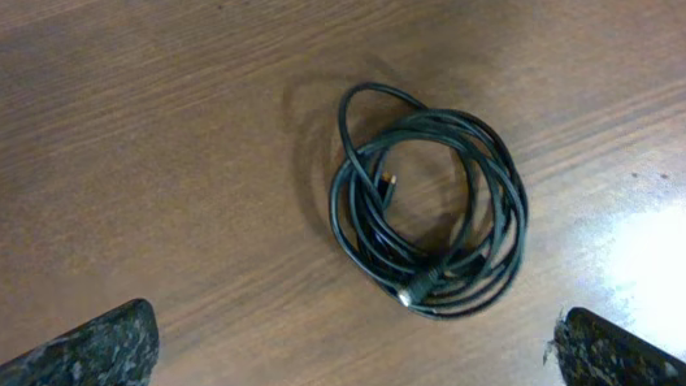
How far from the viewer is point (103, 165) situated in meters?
0.329

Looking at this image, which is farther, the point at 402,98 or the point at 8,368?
the point at 402,98

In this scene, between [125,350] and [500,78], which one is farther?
[500,78]

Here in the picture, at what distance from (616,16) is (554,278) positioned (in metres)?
0.230

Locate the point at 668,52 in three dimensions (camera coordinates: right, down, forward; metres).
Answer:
(0.281, -0.121, 0.340)

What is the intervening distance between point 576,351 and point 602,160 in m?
0.304

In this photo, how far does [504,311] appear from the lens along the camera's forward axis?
0.332 meters

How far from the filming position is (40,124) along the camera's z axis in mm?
329

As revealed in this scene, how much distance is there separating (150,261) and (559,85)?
35.5 cm

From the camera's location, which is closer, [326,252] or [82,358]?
[82,358]

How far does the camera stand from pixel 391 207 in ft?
1.090

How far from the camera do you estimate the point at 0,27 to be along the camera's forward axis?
33.0cm

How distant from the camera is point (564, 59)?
0.338m

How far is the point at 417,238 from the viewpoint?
33.2cm

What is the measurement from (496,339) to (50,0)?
1.437 feet

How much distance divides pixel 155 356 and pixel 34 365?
0.034 m

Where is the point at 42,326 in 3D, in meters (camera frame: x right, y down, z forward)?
(-0.220, 0.098, 0.324)

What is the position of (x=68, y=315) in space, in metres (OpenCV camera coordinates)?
(-0.202, 0.090, 0.325)

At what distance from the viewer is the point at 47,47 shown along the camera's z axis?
0.330 metres

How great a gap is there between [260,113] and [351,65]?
0.267 feet

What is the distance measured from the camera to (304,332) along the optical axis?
328 millimetres
